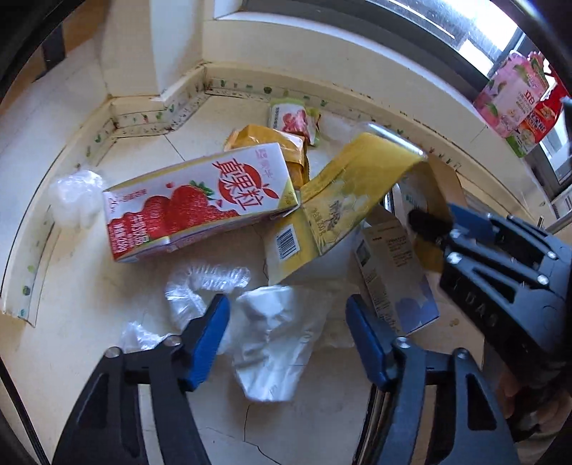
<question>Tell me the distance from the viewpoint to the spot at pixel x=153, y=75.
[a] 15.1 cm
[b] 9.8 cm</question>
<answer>a</answer>
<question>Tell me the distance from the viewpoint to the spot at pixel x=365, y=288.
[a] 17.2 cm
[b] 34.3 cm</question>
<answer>a</answer>
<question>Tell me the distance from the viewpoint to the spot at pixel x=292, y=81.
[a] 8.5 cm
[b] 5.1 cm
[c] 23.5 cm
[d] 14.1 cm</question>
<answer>c</answer>
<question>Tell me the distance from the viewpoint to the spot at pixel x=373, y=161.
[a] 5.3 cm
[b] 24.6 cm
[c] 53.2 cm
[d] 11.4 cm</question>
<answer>d</answer>
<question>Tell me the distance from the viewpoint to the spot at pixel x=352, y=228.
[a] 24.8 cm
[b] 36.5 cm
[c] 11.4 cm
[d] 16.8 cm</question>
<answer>c</answer>
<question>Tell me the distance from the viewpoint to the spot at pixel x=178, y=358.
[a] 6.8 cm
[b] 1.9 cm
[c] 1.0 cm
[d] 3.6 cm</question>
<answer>a</answer>
